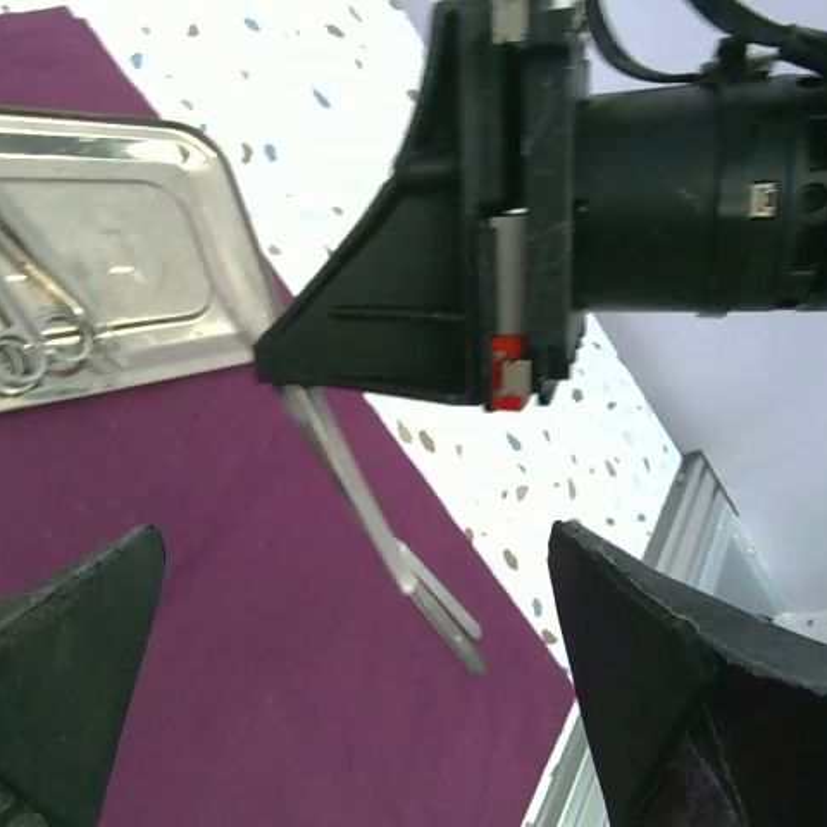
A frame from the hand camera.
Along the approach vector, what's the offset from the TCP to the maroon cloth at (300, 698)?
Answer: Roughly 5.6 cm ahead of the tips.
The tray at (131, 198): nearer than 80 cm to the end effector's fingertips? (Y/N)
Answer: Y
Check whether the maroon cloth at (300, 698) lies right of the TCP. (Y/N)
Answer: N
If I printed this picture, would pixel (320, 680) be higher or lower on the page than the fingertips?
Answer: In the picture, pixel (320, 680) appears lower than the fingertips.
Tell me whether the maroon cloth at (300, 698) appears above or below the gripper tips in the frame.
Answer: In the frame, the maroon cloth at (300, 698) is below the gripper tips.
